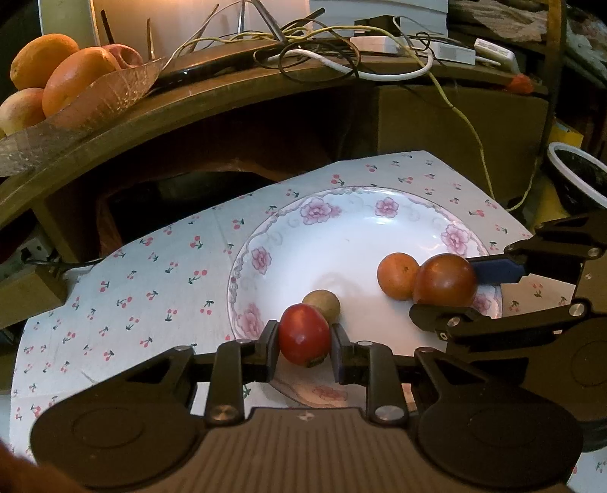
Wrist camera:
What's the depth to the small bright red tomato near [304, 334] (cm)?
That's 13.5 cm.
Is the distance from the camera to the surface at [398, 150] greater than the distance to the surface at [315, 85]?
Yes
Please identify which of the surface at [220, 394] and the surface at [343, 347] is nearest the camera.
It's the surface at [220, 394].
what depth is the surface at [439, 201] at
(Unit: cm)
Estimated at 25.5 cm.
